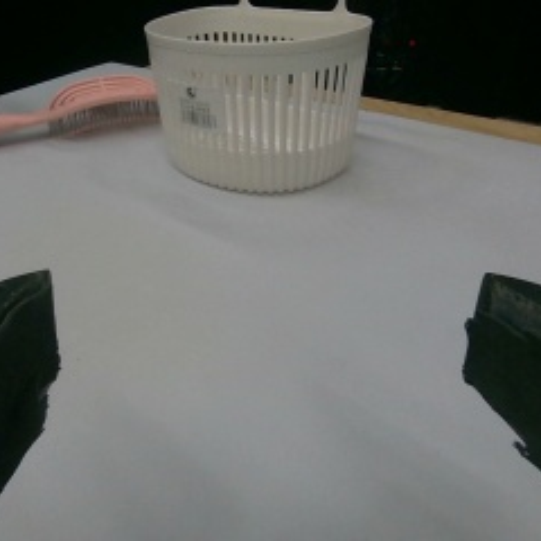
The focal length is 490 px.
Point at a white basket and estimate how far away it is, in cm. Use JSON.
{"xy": [255, 66], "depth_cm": 28.8}
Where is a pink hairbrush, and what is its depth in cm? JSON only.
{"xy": [111, 100], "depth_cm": 46.6}
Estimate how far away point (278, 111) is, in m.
0.307
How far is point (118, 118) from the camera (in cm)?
49.2
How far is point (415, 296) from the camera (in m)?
0.249
